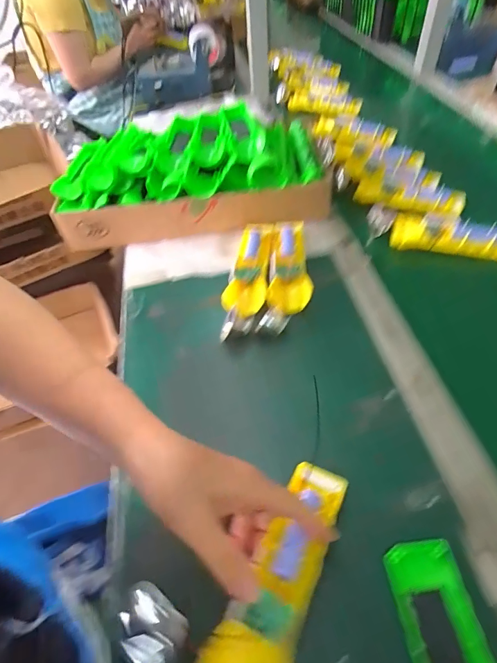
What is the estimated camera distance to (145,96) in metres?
0.944

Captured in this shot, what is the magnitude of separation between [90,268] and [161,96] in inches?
21.03

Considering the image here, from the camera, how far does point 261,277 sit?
0.507 metres

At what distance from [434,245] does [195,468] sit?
45.5cm

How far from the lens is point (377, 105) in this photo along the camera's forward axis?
1.261 meters

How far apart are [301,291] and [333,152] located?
371 millimetres

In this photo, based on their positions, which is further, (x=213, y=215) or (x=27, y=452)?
(x=27, y=452)

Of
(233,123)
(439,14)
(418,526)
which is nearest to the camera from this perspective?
(418,526)

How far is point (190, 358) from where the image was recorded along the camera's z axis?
1.523 ft

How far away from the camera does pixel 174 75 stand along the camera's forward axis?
3.050 ft

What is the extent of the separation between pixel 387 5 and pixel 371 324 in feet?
4.028

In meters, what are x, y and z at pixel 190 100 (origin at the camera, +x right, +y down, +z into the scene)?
(-0.148, -0.588, 0.956)

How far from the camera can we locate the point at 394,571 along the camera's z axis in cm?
30.0

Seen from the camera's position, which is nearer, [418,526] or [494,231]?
[418,526]

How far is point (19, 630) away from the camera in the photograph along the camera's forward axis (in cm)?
18.3

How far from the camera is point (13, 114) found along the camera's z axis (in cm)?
91.5

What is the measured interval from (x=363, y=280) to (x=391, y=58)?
3.632 ft

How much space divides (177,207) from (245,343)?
0.227 m

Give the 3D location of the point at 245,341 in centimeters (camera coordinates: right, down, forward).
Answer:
(-0.4, 1.1, 46.5)

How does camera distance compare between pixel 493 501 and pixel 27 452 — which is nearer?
pixel 493 501

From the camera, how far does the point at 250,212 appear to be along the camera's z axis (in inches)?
22.79

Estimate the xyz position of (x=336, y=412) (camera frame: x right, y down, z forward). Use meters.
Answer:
(0.090, 0.083, 0.403)

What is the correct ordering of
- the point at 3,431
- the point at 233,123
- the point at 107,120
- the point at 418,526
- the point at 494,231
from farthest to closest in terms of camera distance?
1. the point at 107,120
2. the point at 3,431
3. the point at 233,123
4. the point at 494,231
5. the point at 418,526
